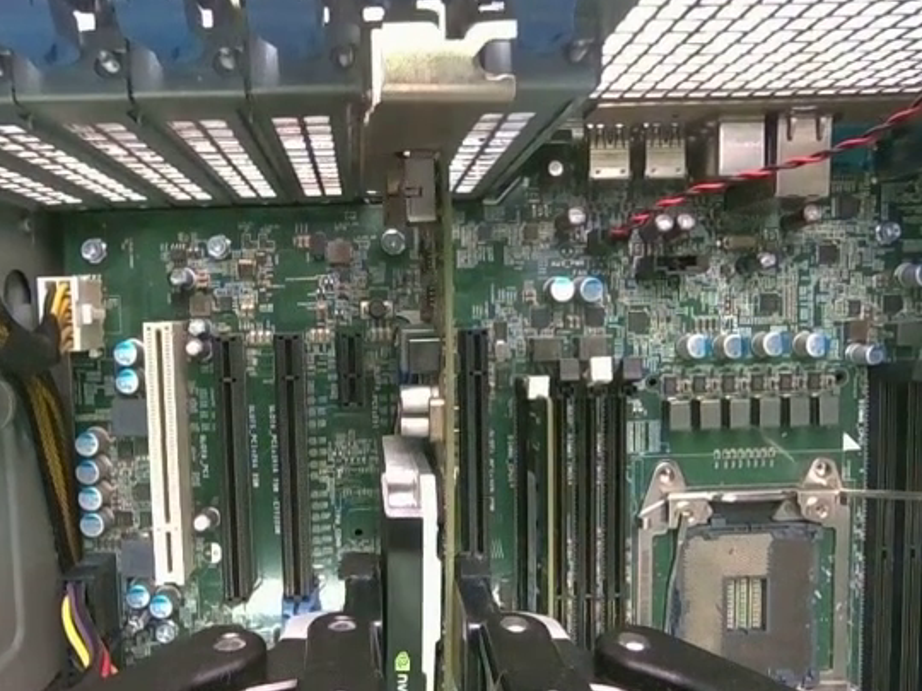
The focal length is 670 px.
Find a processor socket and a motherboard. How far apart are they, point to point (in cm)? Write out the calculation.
Processor socket: pixel (741, 587), depth ≈ 23.5 cm
Motherboard: pixel (316, 289), depth ≈ 22.7 cm
Offset across the image ≈ 18.2 cm
Depth offset = 23.5 - 22.7 = 0.8 cm
Distance = √(offset across the image² + depth offset²) = √(18.2² + 0.8²) = 18.2 cm
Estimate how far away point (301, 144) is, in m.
0.151
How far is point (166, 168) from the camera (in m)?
0.170
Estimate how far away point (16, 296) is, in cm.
20.9
